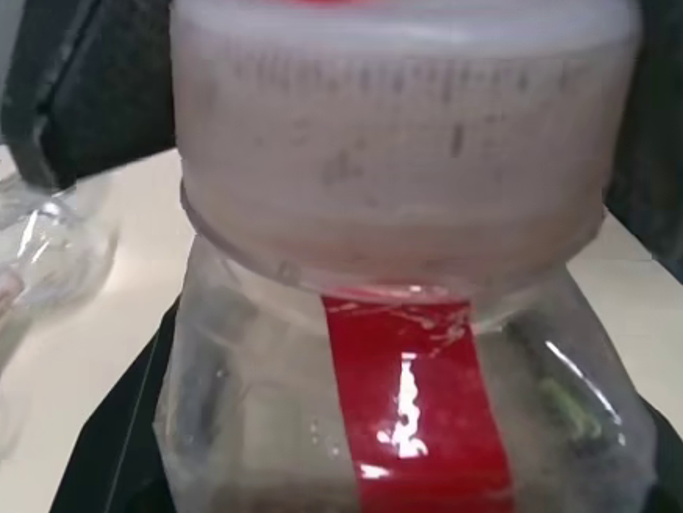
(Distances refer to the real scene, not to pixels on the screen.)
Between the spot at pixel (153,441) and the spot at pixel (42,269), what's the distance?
28 centimetres
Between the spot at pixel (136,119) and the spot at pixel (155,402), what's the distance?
3 centimetres
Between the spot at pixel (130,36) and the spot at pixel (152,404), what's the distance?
4 centimetres
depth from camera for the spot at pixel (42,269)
31 centimetres
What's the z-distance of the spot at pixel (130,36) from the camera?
6 centimetres
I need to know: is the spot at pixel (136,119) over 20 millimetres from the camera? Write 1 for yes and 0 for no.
1
